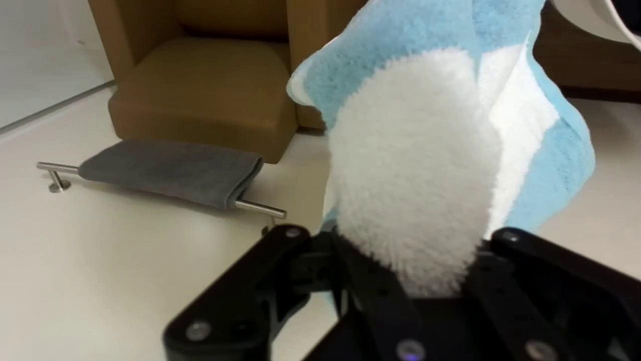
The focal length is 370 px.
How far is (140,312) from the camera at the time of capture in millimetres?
638

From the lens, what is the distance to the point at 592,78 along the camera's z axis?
4.796ft

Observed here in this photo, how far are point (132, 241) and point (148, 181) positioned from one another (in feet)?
0.429

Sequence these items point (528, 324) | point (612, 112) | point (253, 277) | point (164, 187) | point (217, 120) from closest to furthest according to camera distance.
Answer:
point (528, 324)
point (253, 277)
point (164, 187)
point (217, 120)
point (612, 112)

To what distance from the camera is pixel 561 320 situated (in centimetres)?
7.8

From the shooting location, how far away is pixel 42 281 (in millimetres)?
700

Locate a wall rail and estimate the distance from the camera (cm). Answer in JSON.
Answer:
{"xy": [260, 208], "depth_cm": 74.0}

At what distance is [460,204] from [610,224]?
971 millimetres

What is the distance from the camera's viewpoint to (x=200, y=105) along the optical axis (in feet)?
3.291

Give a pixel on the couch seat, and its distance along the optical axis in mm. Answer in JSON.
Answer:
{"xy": [205, 85], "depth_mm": 1042}

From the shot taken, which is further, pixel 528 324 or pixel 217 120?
pixel 217 120

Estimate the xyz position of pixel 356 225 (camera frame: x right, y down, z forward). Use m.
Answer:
(0.010, 0.014, 0.114)

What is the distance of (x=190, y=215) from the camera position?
82.6 centimetres

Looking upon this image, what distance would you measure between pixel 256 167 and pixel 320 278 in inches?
28.36

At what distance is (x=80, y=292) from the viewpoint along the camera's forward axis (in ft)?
2.215

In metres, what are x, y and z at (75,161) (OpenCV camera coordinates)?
(-0.690, -0.056, 1.026)

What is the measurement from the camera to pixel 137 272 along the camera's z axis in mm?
705

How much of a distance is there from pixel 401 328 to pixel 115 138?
124.3cm
